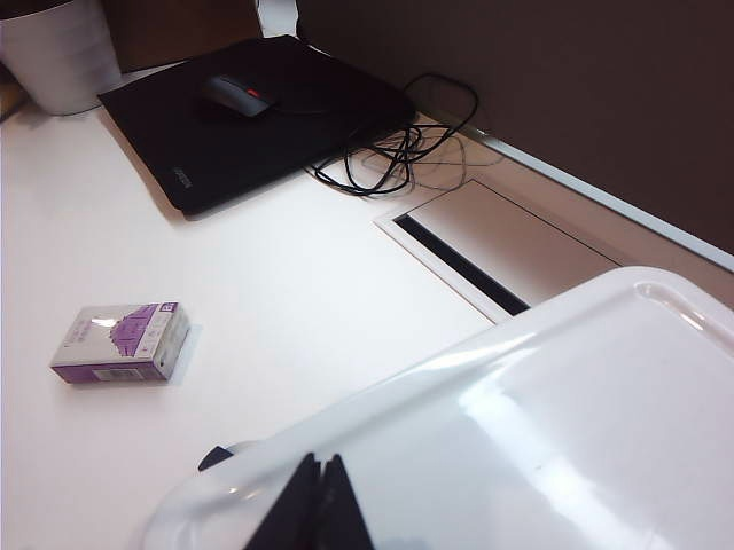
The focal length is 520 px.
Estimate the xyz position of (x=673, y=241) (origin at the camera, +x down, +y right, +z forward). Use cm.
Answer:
(-2.4, 22.8, 39.8)

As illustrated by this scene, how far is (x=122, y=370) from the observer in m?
0.351

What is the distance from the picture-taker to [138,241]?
0.490 metres

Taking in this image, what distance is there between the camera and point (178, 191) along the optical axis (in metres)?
0.503

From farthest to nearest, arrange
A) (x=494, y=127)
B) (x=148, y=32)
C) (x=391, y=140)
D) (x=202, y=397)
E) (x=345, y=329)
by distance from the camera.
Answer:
(x=148, y=32) → (x=391, y=140) → (x=494, y=127) → (x=345, y=329) → (x=202, y=397)

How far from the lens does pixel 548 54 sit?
39.8cm

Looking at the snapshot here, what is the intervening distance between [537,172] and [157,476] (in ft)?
1.299

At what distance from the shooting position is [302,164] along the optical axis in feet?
1.766

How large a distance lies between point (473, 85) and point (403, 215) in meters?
0.145

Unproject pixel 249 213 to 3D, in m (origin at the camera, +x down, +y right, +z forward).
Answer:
(-0.057, -0.119, 0.499)

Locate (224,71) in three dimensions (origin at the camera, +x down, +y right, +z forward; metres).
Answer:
(-0.275, -0.204, 0.715)

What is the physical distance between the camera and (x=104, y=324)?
369mm

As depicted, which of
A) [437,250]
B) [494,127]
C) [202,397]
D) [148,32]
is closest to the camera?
[202,397]

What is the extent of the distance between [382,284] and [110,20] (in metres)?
0.651

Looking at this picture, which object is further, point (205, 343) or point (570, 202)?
point (570, 202)

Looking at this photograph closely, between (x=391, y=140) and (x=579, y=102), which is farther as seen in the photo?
(x=391, y=140)

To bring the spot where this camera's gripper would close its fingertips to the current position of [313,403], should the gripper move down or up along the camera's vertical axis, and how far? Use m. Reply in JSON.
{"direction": "down", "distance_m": 0.046}

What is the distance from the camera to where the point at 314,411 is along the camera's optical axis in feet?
1.074

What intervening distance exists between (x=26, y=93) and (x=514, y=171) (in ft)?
2.429

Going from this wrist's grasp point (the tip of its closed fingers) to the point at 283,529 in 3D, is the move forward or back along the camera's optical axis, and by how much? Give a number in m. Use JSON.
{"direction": "back", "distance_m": 0.017}

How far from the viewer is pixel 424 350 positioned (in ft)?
1.154

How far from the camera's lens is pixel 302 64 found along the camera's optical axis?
70.0cm

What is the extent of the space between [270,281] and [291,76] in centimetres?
36.2

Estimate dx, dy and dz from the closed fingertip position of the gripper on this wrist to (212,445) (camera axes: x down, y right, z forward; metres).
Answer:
(0.068, -0.089, 0.223)

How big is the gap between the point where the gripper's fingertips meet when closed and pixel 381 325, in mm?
278

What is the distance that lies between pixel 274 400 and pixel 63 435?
0.138 metres
